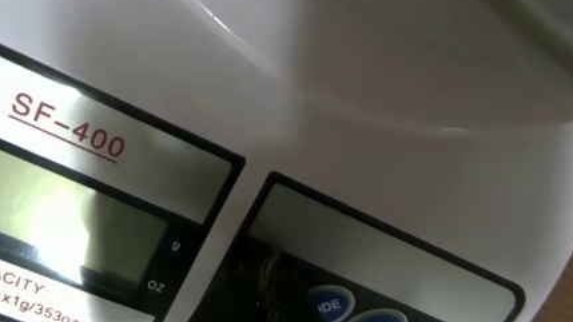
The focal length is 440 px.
> From the viewpoint of this shot, is the spot at (466, 11) under 0.06 m away? (Y/N)
N
> I'd like the distance from the camera to the spot at (449, 127). Measure in m. Just the number.
0.091
> distance from camera to the spot at (144, 88), in m? Just the number.
0.081
